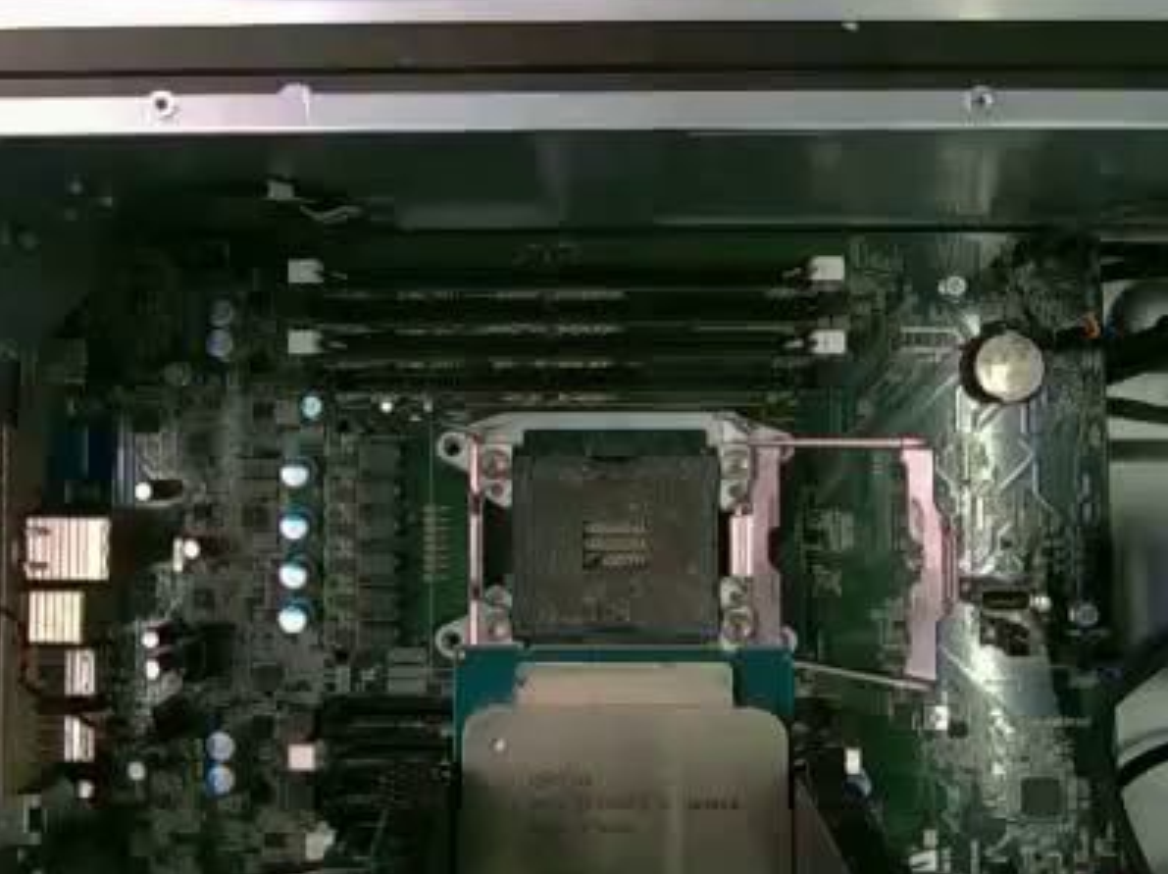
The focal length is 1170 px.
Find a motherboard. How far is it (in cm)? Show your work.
Location: (275, 404)
Edges: (107, 577), (1107, 581)
Size in pixels = √((1107 - 107)² + (581 - 577)²) = 1000 px
Actual size ≈ 28.3 cm
Depth = focal length · actual size / size in pixels = 1170 · 28.3 / 1000 = 33.1 cm
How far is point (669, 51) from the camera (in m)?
0.195
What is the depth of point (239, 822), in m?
0.334
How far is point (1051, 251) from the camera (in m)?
0.341
